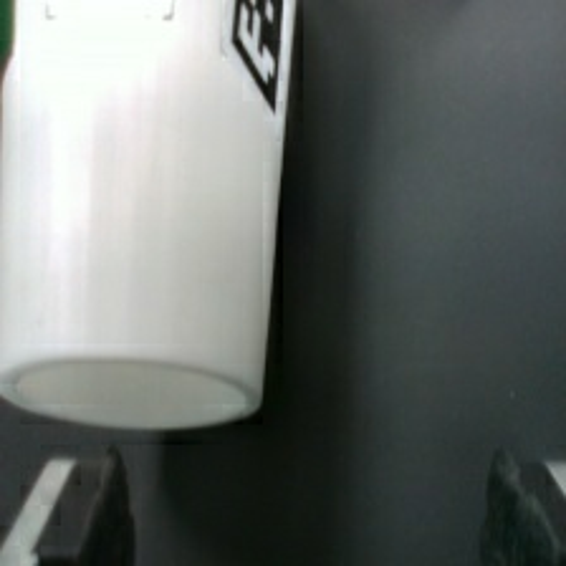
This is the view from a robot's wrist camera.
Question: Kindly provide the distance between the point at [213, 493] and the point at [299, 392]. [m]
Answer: 0.032 m

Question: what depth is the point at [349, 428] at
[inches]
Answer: 4.4 in

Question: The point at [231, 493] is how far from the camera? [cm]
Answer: 12.1 cm

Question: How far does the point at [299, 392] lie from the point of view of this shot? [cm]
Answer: 11.9 cm

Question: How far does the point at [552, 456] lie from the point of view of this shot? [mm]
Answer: 90 mm

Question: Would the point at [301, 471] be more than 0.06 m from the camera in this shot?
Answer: Yes

